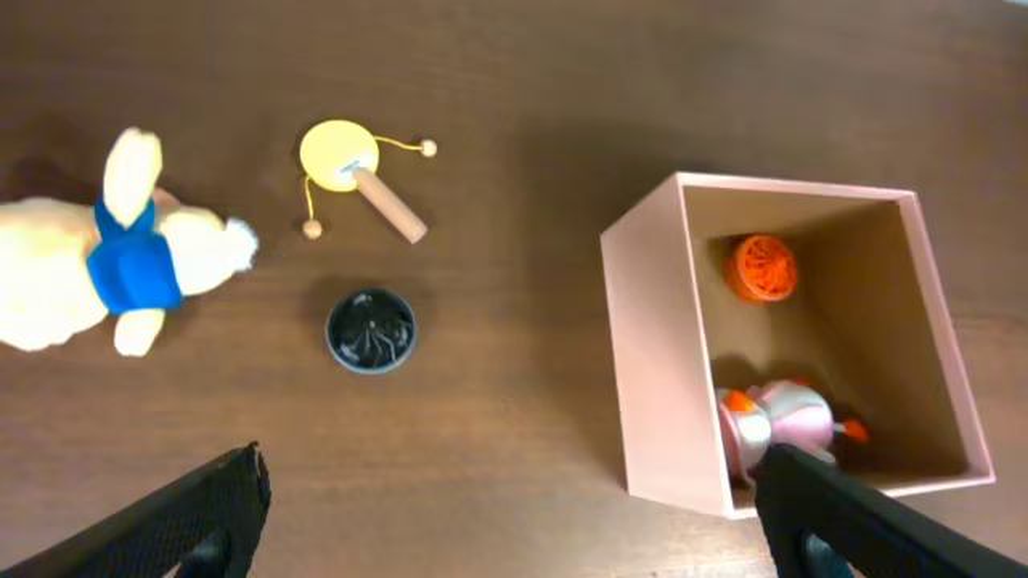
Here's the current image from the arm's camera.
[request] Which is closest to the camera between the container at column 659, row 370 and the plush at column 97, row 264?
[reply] the plush
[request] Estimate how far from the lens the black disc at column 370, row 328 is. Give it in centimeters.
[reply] 30.7 cm
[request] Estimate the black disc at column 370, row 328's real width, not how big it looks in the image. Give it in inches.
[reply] 2.0 in
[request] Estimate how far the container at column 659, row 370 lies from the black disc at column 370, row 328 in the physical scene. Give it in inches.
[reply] 6.9 in
